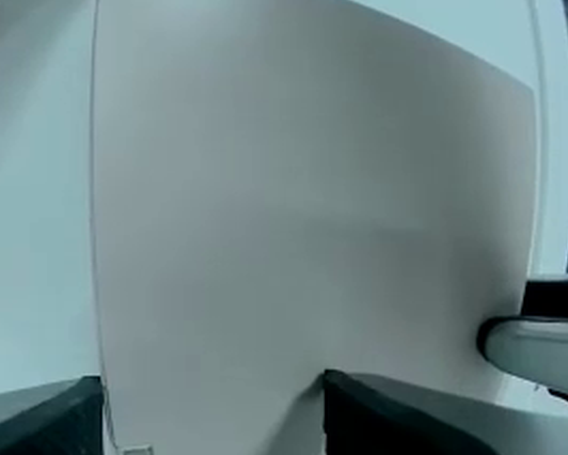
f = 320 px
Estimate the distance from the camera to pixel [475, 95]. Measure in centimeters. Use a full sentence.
From the viewpoint of this photo, pixel [475, 95] is 12.0 centimetres away.
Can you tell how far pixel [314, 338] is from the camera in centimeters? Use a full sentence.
Relative to the camera, pixel [314, 338] sits at a depth of 9.5 centimetres.
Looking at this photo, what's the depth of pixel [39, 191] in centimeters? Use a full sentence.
In this image, the depth of pixel [39, 191] is roughly 27.1 centimetres.
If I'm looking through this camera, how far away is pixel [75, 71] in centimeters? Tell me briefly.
The photo places pixel [75, 71] at a depth of 25.1 centimetres.
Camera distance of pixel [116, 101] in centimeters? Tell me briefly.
Pixel [116, 101] is at a depth of 6.7 centimetres.
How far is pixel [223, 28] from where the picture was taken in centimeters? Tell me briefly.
The z-distance from the camera to pixel [223, 28] is 7.6 centimetres.
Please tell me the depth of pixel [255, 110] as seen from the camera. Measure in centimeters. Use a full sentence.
The distance between the camera and pixel [255, 110] comes out to 8.1 centimetres.
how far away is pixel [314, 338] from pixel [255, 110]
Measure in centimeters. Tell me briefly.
The distance separating pixel [255, 110] and pixel [314, 338] is roughly 6.7 centimetres.
